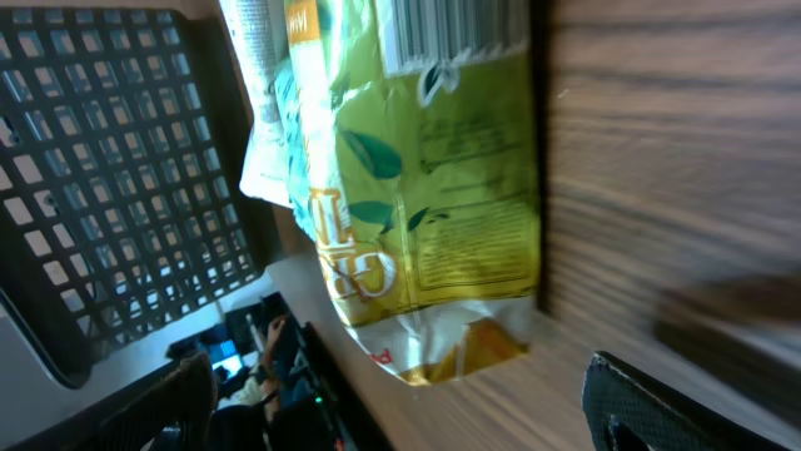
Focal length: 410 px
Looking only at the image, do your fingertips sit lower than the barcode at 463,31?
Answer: yes
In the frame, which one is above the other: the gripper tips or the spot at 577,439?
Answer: the gripper tips
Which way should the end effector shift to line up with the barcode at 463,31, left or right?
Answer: right
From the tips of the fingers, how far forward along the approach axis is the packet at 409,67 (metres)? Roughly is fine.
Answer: 0.02 metres
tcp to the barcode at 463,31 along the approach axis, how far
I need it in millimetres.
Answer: 22 millimetres
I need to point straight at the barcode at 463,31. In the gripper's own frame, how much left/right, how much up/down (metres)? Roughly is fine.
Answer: right: 0.01 metres, then up: 0.07 metres
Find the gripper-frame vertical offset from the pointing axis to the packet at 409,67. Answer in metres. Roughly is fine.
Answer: up: 0.07 metres
